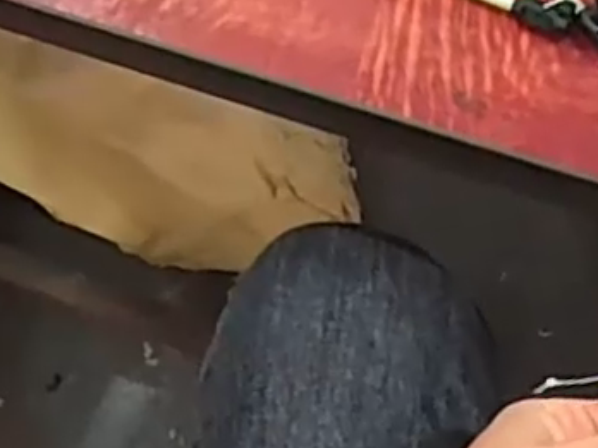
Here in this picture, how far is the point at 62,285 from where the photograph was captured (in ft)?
3.256

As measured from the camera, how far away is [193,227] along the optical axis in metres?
0.950

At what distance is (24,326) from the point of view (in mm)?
1052

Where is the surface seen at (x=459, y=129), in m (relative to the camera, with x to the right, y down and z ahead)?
(0.059, -0.035, 0.374)

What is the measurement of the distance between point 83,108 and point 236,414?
509 millimetres

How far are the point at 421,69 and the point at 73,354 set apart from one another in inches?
28.68

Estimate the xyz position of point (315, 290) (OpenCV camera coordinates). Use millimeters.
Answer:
(7, 26, 406)

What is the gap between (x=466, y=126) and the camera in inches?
14.75

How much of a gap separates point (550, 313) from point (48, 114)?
0.501 metres

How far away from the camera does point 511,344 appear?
1016mm

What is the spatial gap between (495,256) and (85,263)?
0.396m

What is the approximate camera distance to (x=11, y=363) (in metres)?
1.051

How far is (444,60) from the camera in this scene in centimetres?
38.8

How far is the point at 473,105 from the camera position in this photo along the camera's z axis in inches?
14.90

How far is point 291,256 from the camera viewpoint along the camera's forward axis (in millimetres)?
427

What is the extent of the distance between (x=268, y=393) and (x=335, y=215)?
0.625 meters

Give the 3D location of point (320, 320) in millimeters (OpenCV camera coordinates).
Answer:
(9, 37, 397)

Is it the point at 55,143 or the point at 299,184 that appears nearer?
the point at 55,143

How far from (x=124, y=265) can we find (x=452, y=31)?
656 millimetres
